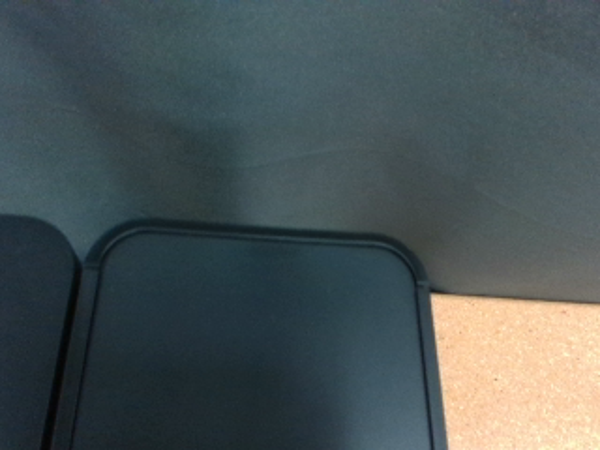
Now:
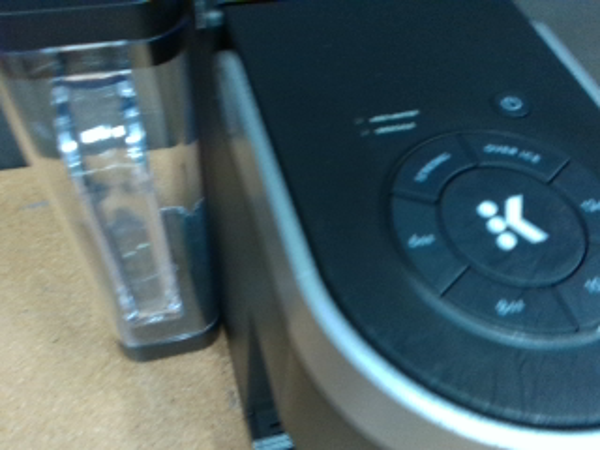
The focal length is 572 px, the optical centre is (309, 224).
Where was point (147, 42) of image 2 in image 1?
out of view
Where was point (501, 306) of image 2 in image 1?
out of view
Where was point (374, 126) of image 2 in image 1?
out of view
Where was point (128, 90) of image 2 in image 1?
out of view
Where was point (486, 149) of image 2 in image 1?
out of view
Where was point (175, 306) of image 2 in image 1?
out of view
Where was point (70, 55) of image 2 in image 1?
out of view
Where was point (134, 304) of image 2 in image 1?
out of view
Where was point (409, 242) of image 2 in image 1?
out of view
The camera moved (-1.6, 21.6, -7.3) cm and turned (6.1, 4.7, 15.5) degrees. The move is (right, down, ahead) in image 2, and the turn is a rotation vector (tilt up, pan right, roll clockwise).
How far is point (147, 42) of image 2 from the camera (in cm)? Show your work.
Match in image 1: out of view, so can't triangulate
Depth ≈ 21.0 cm
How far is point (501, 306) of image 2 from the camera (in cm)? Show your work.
Match in image 1: out of view, so can't triangulate
Depth ≈ 13.9 cm
